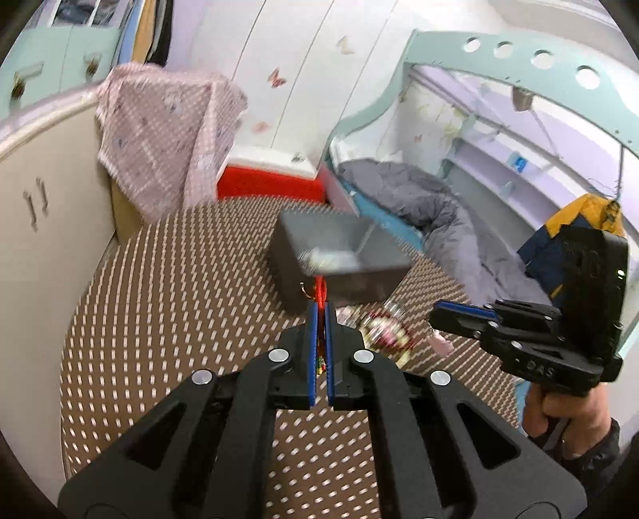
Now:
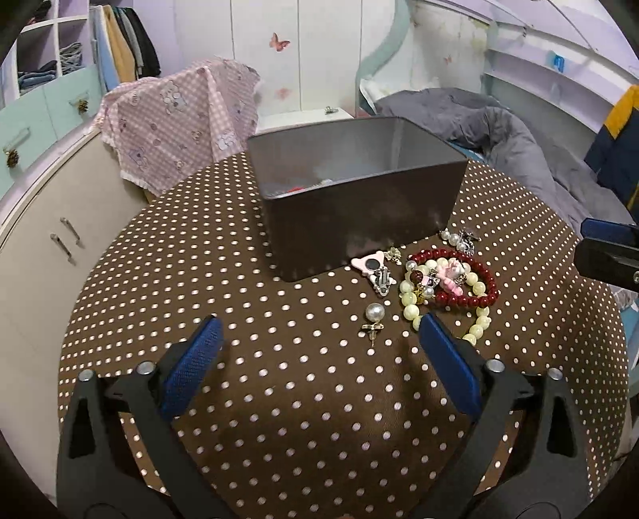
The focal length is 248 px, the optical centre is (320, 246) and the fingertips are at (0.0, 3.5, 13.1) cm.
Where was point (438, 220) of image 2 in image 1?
[383, 292]
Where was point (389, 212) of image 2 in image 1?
[357, 285]
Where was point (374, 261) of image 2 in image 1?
[343, 315]
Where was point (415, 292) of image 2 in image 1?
[366, 336]
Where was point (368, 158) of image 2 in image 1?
[342, 241]
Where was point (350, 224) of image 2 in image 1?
[329, 289]
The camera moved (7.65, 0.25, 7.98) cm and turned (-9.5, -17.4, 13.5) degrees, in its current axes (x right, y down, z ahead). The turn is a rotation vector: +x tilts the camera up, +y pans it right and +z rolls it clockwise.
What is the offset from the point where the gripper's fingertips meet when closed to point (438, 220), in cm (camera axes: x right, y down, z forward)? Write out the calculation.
In image 1: (383, 292)
Lens distortion: too large to triangulate
Depth by eye ≈ 17.4 cm
Right of the camera ≈ 9.0 cm
Down from the camera ≈ -2.0 cm
Offset = (right, down, depth) - fingertips = (9.0, -2.0, 17.4) - (0.0, 3.5, 13.1) = (9.0, -5.5, 4.3) cm
Between the fingers? no
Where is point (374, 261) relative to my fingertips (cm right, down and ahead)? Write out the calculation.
In image 1: (343, 315)
Lens distortion: small
Without the rotation = (343, 315) rotated by (9.5, 17.4, -13.5) degrees = (433, 260)
Parallax in x = 433 - 374 = 59 px
Pixels from centre = 433 - 320 = 113 px
Depth = (focal length × move right - pixels from centre × move ahead) / parallax = (248 × 7.65 - 113 × 7.98) / 59 = (1897.2 - 901.74) / 59 = 995.46 / 59 = 16.9 cm
Right of the camera = (x - centre x) × depth / focal length = (374 - 320) × 16.9 / 248 = 3.7 cm
Down from the camera = (y - centre y) × depth / focal length = (261 - 246) × 16.9 / 248 = 1.0 cm
Offset = (right, down, depth) - fingertips = (3.7, 1.0, 16.9) - (0.0, 3.5, 13.1) = (3.7, -2.5, 3.8) cm
Between the fingers? no
